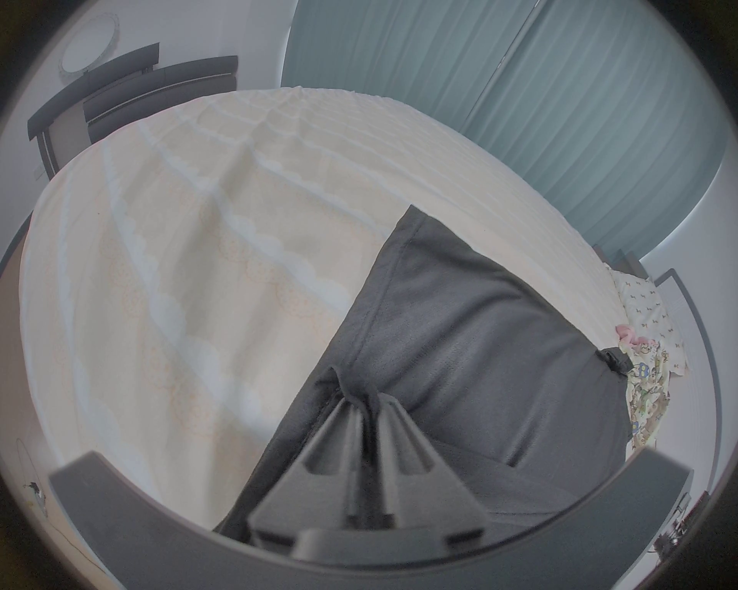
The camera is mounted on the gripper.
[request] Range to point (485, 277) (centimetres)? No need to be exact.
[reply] 17 cm
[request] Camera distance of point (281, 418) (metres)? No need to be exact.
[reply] 0.08 m
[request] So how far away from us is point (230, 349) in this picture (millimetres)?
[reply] 85 mm
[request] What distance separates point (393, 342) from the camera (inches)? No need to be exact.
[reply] 4 in
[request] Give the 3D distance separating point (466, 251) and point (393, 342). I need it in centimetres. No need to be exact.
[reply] 11 cm
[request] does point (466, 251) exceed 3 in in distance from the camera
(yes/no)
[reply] yes
